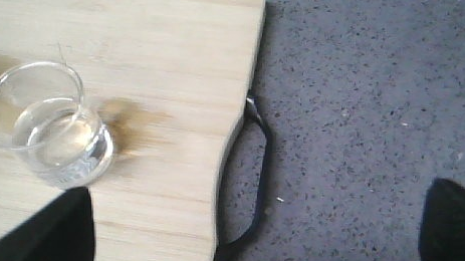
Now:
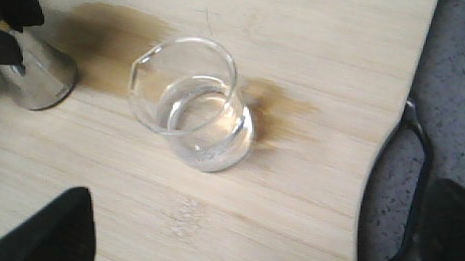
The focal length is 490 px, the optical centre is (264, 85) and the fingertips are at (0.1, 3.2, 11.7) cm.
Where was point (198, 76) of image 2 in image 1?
[50, 99]
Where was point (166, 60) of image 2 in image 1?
[15, 87]
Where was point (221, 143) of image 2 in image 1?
[81, 158]
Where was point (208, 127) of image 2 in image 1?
[65, 144]
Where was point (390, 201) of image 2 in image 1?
[243, 185]
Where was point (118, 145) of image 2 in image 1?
out of view
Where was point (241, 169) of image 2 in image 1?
[105, 180]
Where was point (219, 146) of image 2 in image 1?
[79, 161]
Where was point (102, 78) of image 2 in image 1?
out of view
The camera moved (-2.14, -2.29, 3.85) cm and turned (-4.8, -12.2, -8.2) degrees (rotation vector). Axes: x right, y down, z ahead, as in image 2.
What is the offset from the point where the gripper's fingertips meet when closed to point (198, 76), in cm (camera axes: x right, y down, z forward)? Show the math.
Match in image 1: (50, 99)
Lens distortion: small
Without the rotation = (50, 99) rotated by (4.8, 12.2, 8.2) degrees = (168, 37)
Parallax in y = 37 - 76 = -39 px
Pixels from centre = 37 - 85 = -48 px
Depth = (focal length * move down - pixels from centre * move ahead) / parallax = (490 * (-2.29) - (-48) * 3.85) / (-39) = (-1122.1 - (-184.8)) / (-39) = -937.3 / (-39) = 24.0 cm
Right of the camera = (x - centre x) * depth / focal length = (198 - 264) * 24.0 / 490 = -3.2 cm
Down from the camera = (y - centre y) * depth / focal length = (76 - 85) * 24.0 / 490 = -0.4 cm
From the fingertips = (right, down, depth) - fingertips = (-3.2, -0.4, 24.0) - (0.1, 3.2, 11.7) = (-3.3, -3.6, 12.3) cm
Between the fingers? no
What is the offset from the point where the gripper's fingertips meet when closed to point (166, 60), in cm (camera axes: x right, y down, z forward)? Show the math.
Match in image 1: (15, 87)
Lens distortion: small
Without the rotation = (15, 87) rotated by (4.8, 12.2, 8.2) degrees = (139, 21)
Parallax in y = 21 - 60 = -39 px
Pixels from centre = 21 - 85 = -64 px
Depth = (focal length * move down - pixels from centre * move ahead) / parallax = (490 * (-2.29) - (-64) * 3.85) / (-39) = (-1122.1 - (-246.4)) / (-39) = -875.7 / (-39) = 22.5 cm
Right of the camera = (x - centre x) * depth / focal length = (166 - 264) * 22.5 / 490 = -4.5 cm
Down from the camera = (y - centre y) * depth / focal length = (60 - 85) * 22.5 / 490 = -1.1 cm
From the fingertips = (right, down, depth) - fingertips = (-4.5, -1.1, 22.5) - (0.1, 3.2, 11.7) = (-4.6, -4.3, 10.8) cm
Between the fingers? no
